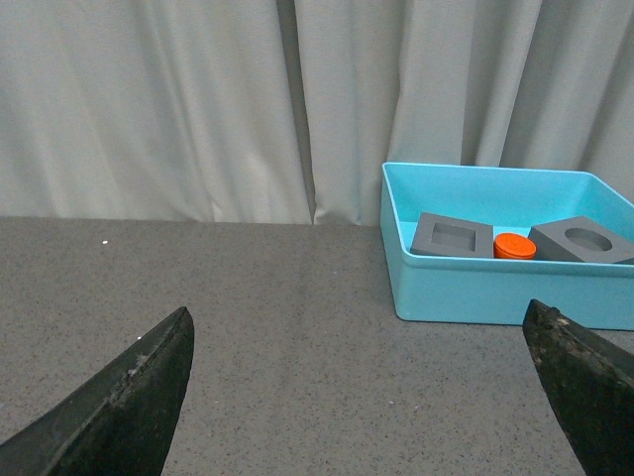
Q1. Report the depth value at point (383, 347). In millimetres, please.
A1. 435 mm

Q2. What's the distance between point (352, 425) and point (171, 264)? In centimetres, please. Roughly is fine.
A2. 33 cm

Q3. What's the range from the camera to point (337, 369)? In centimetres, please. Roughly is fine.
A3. 41 cm

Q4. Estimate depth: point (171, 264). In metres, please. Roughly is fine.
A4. 0.55 m

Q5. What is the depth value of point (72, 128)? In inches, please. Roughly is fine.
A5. 22 in

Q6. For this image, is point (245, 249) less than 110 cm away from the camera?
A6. Yes

